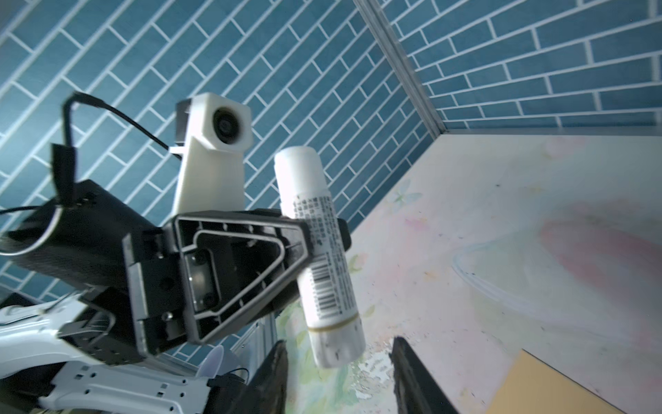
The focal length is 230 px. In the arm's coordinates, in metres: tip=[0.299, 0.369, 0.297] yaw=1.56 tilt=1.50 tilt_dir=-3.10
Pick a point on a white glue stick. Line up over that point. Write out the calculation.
White glue stick: at (307, 203)
Going straight down, the gripper lands at: (341, 355)
Error right in the picture: about 0.018 m (as if seen from straight overhead; perspective puts the point's pixel left of the landing spot)
Error up in the picture: about 0.040 m
Picture right, in the arm's axes = (cos(yaw), sin(yaw)) = (cos(1.56), sin(1.56)) = (0.011, 1.000)
Picture up, in the arm's axes = (-sin(yaw), cos(yaw)) = (-1.000, 0.011)
Move = error right * picture right + error up * picture up = 0.018 * (0.011, 1.000) + 0.040 * (-1.000, 0.011) = (-0.040, 0.018) m
Goal = tip + move = (0.299, 0.369) + (-0.040, 0.018) = (0.259, 0.387) m
Distance to move = sqrt((-0.040)^2 + 0.018^2) = 0.044 m
Lined up before the move (within 0.02 m)? 0.044 >= 0.02, so no
